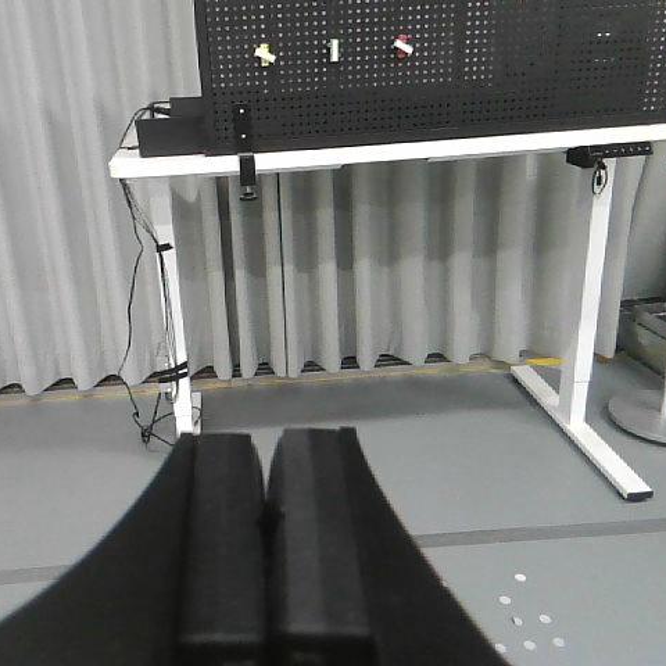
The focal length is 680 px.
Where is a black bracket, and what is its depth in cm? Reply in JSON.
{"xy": [243, 128], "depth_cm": 128.7}
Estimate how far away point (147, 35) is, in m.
1.886
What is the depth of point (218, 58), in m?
1.243
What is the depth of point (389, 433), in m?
1.925
